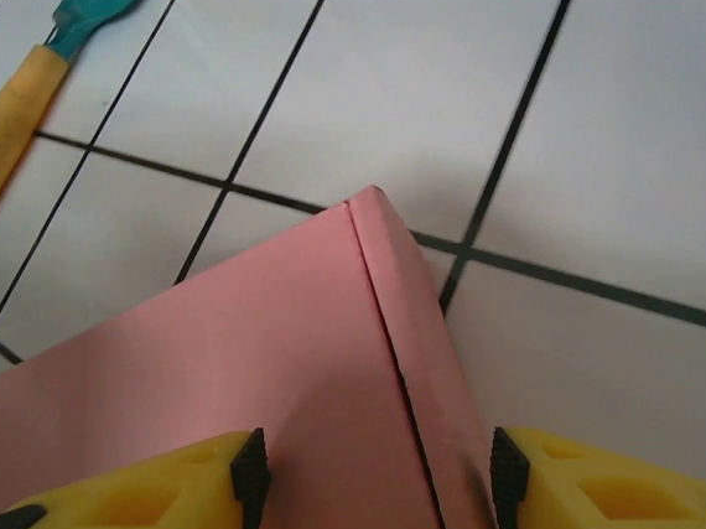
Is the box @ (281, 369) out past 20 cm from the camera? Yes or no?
No.

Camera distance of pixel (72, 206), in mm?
233 mm.

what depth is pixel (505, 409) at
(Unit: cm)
12.0 cm.

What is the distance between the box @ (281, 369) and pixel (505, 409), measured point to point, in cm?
5.7 cm.

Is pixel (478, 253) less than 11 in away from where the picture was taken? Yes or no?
Yes.

